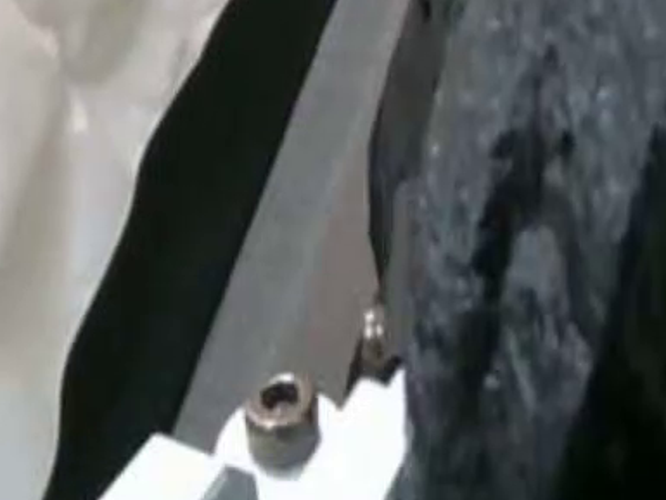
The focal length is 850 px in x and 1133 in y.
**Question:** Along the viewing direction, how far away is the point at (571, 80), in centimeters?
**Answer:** Roughly 6.3 cm

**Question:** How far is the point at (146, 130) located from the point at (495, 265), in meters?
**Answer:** Roughly 0.283 m

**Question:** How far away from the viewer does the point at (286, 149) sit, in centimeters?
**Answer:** Roughly 46.1 cm

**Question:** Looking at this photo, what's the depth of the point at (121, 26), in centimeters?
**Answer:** Roughly 31.2 cm

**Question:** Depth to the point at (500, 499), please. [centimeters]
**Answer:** Roughly 6.8 cm

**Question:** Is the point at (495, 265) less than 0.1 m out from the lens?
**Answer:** Yep

